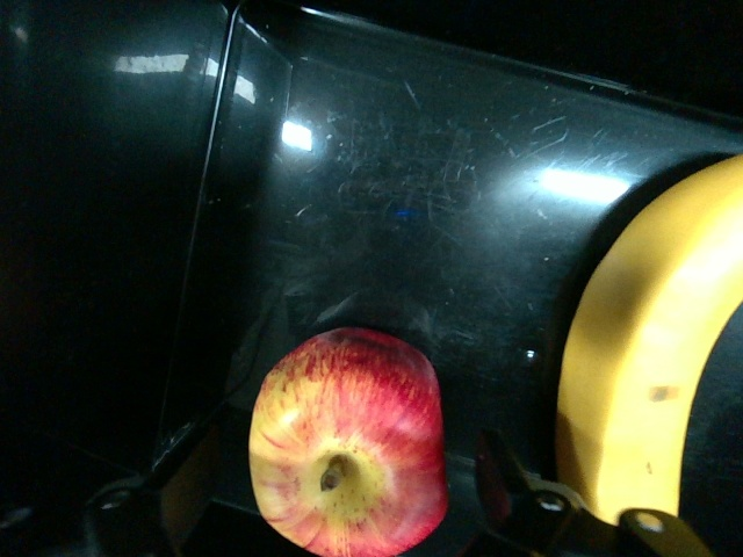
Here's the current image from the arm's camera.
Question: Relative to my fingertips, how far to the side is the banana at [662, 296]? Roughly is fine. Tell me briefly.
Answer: Best guess: 0.10 metres right.

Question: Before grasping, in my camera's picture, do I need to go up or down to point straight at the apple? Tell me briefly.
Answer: Up, as the camera sees it.

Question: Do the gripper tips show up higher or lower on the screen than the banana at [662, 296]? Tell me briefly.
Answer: In the photo, the gripper tips appear lower than the banana at [662, 296].

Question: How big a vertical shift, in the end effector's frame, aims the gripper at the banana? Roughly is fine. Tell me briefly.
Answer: 0.06 metres up relative to the gripper axis.

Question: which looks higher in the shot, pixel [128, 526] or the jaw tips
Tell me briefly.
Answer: The jaw tips are higher in the shot.

